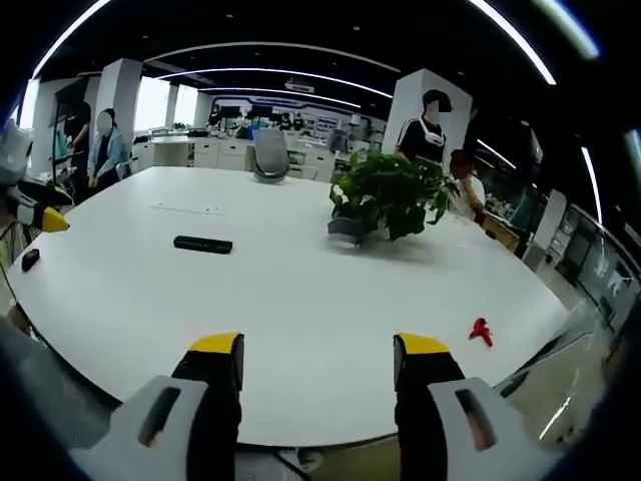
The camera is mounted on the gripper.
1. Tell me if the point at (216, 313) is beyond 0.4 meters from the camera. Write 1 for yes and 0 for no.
0
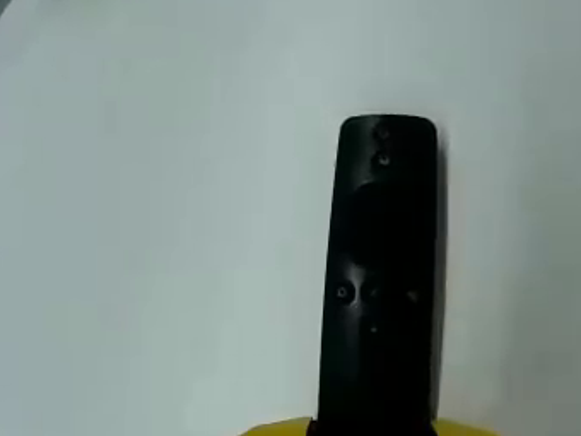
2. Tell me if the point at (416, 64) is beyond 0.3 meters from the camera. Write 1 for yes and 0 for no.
0
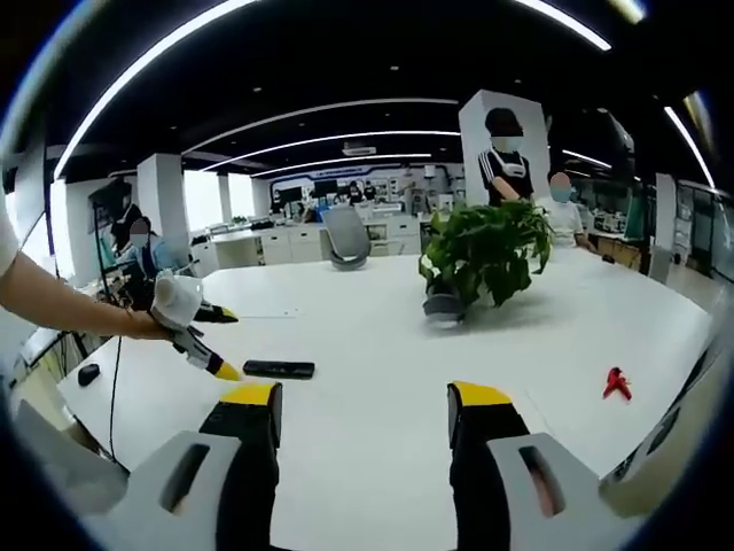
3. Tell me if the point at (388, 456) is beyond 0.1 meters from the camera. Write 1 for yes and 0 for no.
1
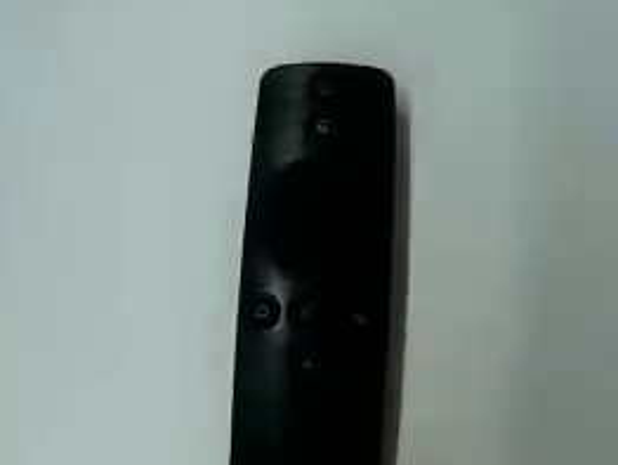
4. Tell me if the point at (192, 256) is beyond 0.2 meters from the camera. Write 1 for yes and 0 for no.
0
